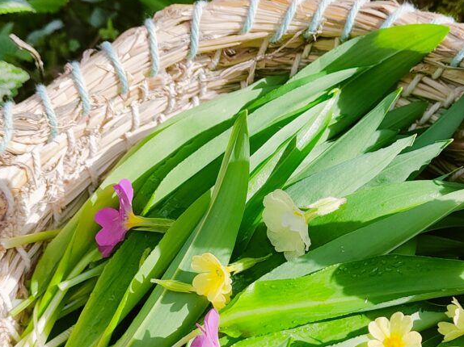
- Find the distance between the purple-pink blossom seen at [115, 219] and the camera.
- Estimated at 19.5 inches.
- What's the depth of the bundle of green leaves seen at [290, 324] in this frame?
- Approximately 18.0 inches.
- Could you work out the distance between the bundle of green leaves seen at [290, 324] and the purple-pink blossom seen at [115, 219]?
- I'd say 3.9 inches.
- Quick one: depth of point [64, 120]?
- About 20.2 inches from the camera.
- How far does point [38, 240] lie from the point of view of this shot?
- About 20.7 inches.
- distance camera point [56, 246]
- 20.2 inches or so.
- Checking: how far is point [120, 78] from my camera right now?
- Its depth is about 20.6 inches.
